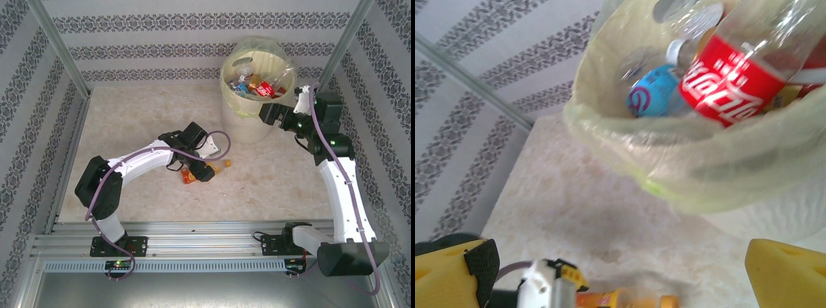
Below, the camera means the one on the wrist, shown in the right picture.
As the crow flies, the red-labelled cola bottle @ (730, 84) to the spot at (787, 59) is 49 millimeters.
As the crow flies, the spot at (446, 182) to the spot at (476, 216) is 146 millimeters.
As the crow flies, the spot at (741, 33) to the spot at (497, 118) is 911 millimeters.
